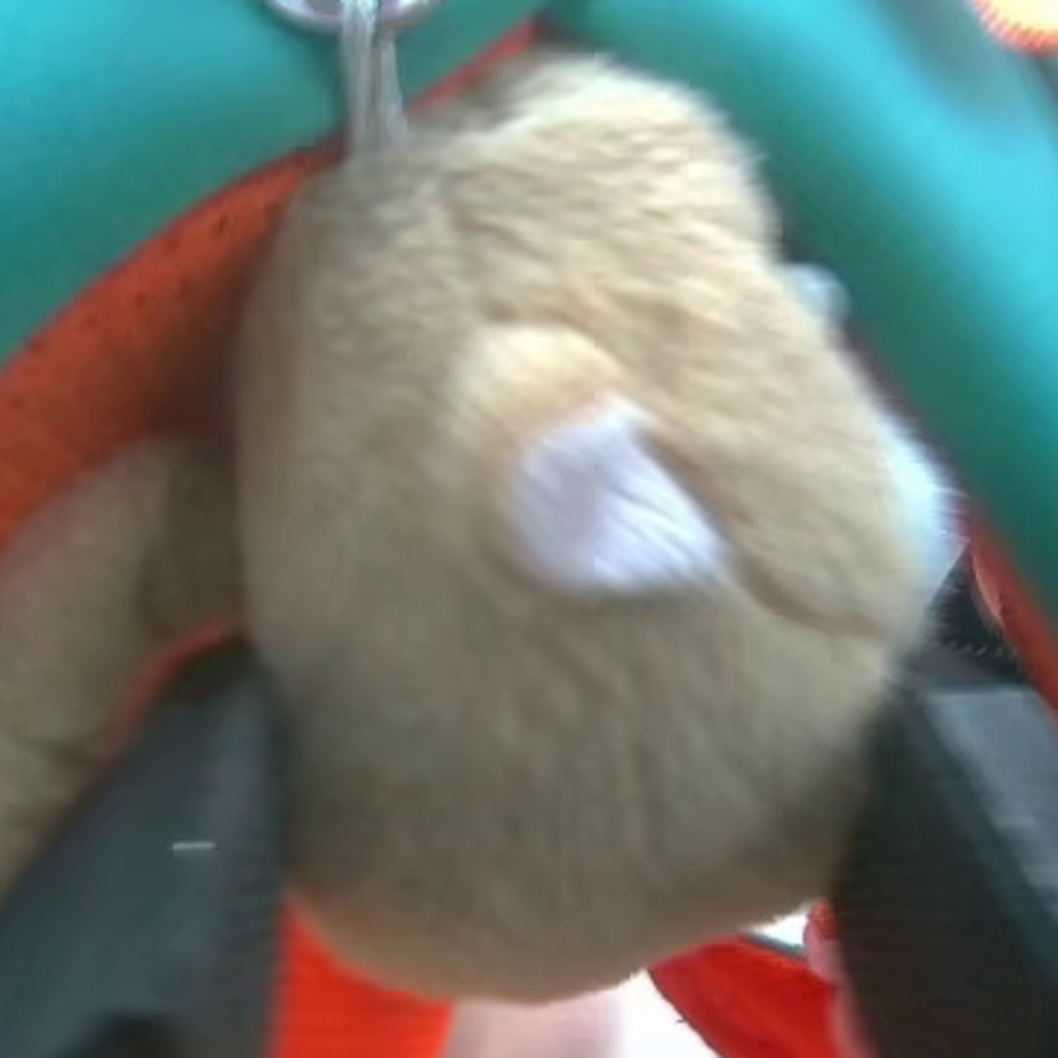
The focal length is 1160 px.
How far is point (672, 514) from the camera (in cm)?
7.6
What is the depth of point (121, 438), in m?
0.082
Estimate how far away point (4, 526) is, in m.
0.083
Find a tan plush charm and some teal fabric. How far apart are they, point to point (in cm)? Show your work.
Tan plush charm: at (593, 537), depth: about 7.6 cm
Teal fabric: at (924, 165), depth: about 8.5 cm
Difference in the image plane: about 3.8 cm
Depth difference = 8.5 - 7.6 = 0.9 cm
Distance = sqrt(difference in the image plane^2 + depth difference^2) = sqrt(3.8^2 + 0.9^2) = 3.9 cm
